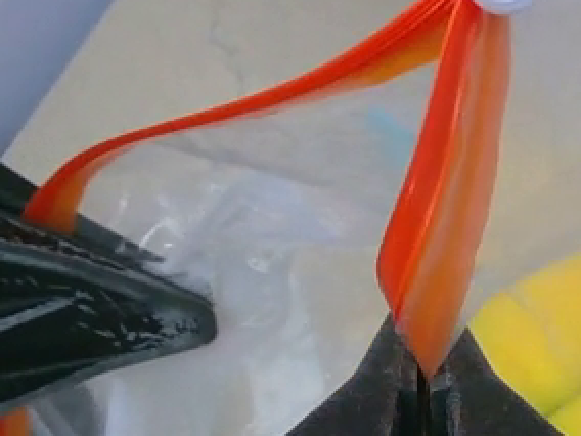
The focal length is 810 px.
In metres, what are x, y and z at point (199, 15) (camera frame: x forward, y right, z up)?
(0.588, -0.062, 0.142)

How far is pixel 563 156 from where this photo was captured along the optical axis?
1.336 feet

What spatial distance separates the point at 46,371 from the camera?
0.658ft

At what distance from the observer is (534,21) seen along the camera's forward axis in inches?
17.29

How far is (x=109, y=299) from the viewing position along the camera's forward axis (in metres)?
0.193

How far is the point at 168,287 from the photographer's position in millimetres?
201

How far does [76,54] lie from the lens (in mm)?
648

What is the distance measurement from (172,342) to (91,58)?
1.553 feet

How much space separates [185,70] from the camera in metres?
0.578

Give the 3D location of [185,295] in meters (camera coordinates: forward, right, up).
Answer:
(0.202, -0.025, -0.019)

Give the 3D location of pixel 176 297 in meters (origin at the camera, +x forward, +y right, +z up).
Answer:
(0.199, -0.026, -0.019)

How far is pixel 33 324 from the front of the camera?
192 millimetres

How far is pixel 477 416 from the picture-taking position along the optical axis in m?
0.090
